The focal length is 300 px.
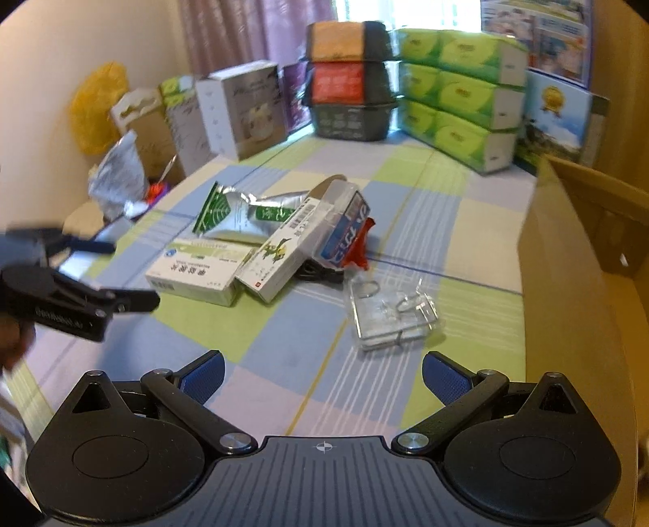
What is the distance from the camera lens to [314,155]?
0.55 metres

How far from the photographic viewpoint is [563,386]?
6.7 centimetres

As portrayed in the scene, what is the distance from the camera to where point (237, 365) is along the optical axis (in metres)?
0.25

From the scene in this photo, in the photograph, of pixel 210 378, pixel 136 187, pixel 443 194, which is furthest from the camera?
pixel 136 187

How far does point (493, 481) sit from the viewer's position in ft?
0.13

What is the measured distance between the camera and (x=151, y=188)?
3.352ft

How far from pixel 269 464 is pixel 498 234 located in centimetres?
39.1

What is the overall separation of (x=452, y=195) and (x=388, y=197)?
0.10m

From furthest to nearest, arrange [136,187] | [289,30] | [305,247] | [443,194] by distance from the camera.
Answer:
1. [289,30]
2. [136,187]
3. [443,194]
4. [305,247]

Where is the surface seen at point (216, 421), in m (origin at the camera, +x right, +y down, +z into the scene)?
(-0.025, 0.033, 0.063)

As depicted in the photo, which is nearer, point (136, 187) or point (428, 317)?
point (428, 317)

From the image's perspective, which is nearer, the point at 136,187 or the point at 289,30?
the point at 136,187

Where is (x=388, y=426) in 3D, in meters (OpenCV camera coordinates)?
(0.048, 0.108, 0.205)

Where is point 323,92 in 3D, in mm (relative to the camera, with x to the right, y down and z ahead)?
(-2, -368, 515)

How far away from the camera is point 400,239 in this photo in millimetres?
354

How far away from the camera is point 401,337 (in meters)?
0.26

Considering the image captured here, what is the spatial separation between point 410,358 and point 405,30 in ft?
1.95

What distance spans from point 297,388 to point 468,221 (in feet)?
0.99

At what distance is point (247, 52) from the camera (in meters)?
1.25

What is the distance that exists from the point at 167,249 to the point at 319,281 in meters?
0.20

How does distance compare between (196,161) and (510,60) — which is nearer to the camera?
(510,60)

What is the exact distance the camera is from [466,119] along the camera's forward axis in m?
0.42

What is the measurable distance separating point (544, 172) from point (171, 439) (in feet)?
1.12
